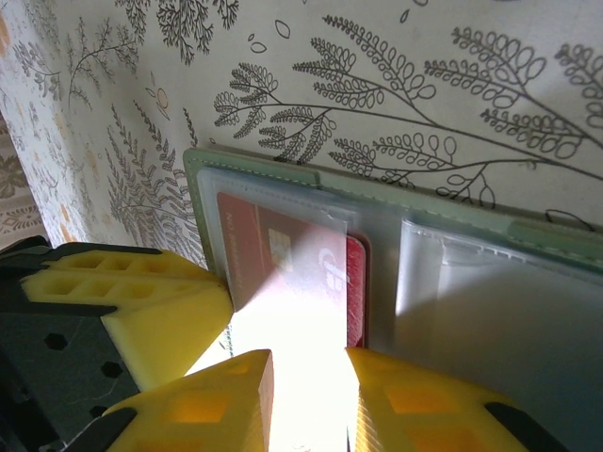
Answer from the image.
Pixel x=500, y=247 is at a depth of 6.3 centimetres.
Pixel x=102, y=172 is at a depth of 22.7 centimetres.
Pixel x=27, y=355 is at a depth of 10.5 centimetres.
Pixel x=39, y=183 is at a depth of 41.9 centimetres.
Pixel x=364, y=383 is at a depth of 7.1 centimetres.
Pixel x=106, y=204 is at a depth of 24.3 centimetres.
